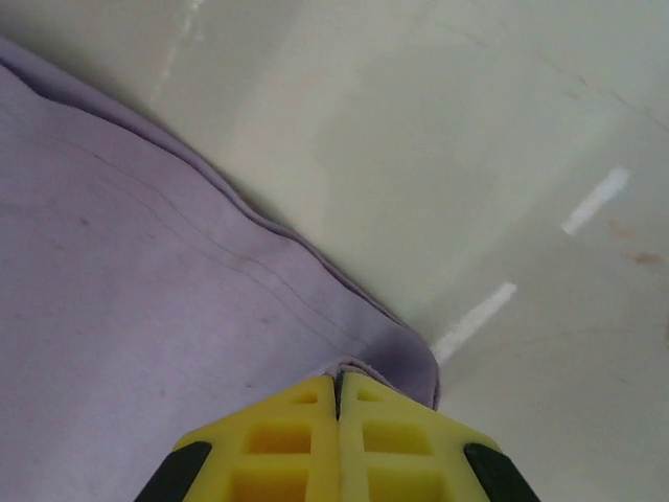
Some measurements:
> Which one is more distant from the lens: the point at [109, 486] or the point at [39, 319]?
point at [109, 486]
> Which object, the point at [280, 96] or the point at [214, 313], has more distance to the camera?
point at [214, 313]
> What's the depth of the point at [370, 130] in this frame, in inches? A rough figure will do. Digits only.
4
> The point at [430, 296] is how far from the camera, in inches? A rough figure will do. Digits only.
5
